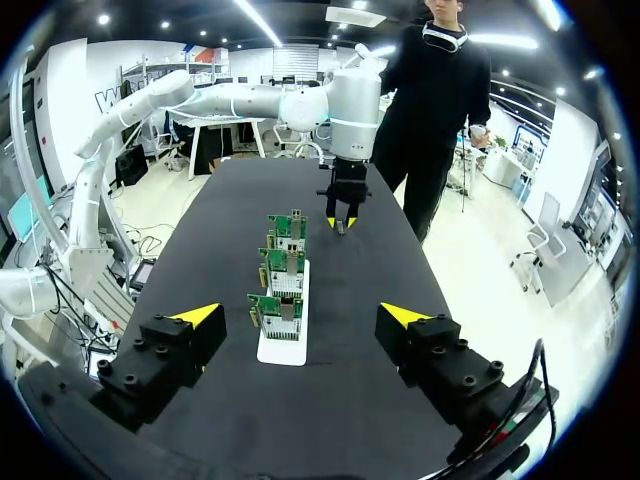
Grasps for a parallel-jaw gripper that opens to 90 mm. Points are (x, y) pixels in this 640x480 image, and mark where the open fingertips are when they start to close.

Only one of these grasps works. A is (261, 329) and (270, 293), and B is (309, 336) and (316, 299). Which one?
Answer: A

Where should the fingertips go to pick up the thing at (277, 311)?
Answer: [[242, 309], [311, 310]]

